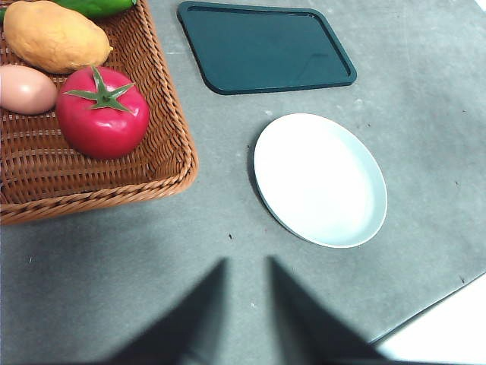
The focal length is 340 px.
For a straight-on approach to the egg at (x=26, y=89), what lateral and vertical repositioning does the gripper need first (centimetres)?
Left 20.0 cm / up 4.1 cm
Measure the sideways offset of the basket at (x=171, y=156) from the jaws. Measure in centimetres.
Left 7.6 cm
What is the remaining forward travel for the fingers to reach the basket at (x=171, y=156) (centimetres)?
21.7 cm
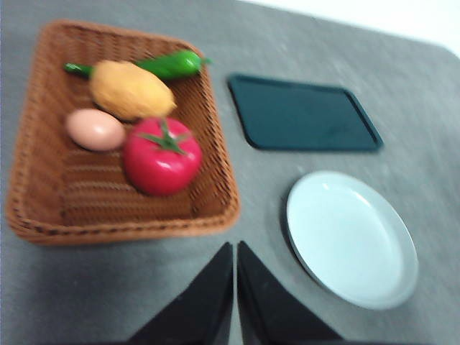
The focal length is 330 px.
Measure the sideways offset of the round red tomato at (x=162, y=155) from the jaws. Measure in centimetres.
Left 7.1 cm
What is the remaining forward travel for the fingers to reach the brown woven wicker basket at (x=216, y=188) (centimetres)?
21.4 cm
